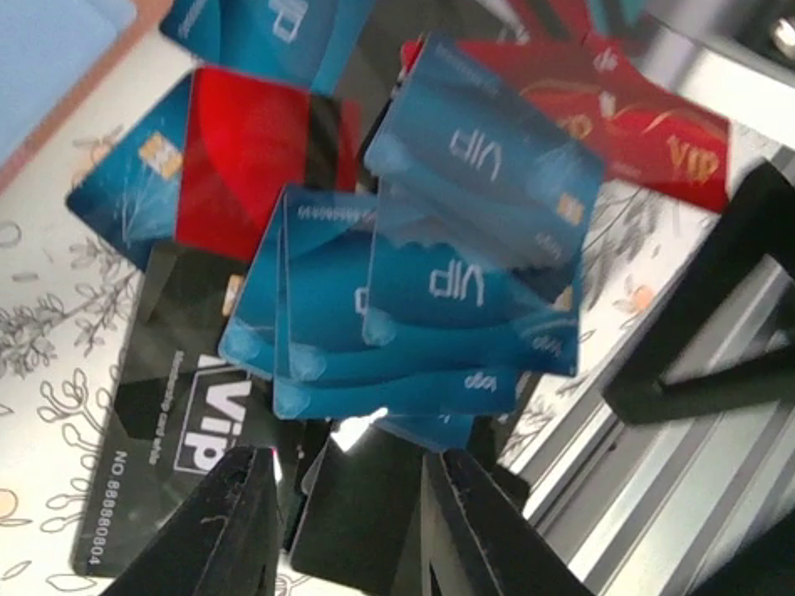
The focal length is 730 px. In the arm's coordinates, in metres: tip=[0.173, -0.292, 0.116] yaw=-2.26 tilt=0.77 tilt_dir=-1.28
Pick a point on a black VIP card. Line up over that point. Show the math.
Black VIP card: pixel (190, 412)
Going straight down, the gripper lands at: (162, 423)
Error right in the image ≈ 0.008 m
Error up in the image ≈ 0.003 m
Image right, in the arm's axes = (cos(yaw), sin(yaw)) = (cos(-2.26), sin(-2.26)) = (-0.636, -0.772)
Image up, in the arm's axes = (-sin(yaw), cos(yaw)) = (0.772, -0.636)
Move = error right × image right + error up × image up = 0.008 × (-0.636, -0.772) + 0.003 × (0.772, -0.636) = (-0.003, -0.008) m
New position = tip + move = (0.173, -0.292) + (-0.003, -0.008) = (0.170, -0.300) m
Length of the move = √((-0.003)² + (-0.008)²) = 0.009 m
Already lined up (within 0.02 m)? 0.009 < 0.02, so yes
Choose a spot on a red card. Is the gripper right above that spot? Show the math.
Red card: pixel (274, 135)
Going straight down, the gripper lands at: (162, 423)
Error right in the image ≈ 0.030 m
Error up in the image ≈ 0.080 m
Image right, in the arm's axes = (cos(yaw), sin(yaw)) = (cos(-2.26), sin(-2.26)) = (-0.636, -0.772)
Image up, in the arm's axes = (-sin(yaw), cos(yaw)) = (0.772, -0.636)
Move = error right × image right + error up × image up = 0.030 × (-0.636, -0.772) + 0.080 × (0.772, -0.636) = (0.043, -0.074) m
New position = tip + move = (0.173, -0.292) + (0.043, -0.074) = (0.216, -0.366) m
Length of the move = √(0.043² + (-0.074)²) = 0.086 m
Lined up (within 0.02 m)? 0.086 ≥ 0.02, so no
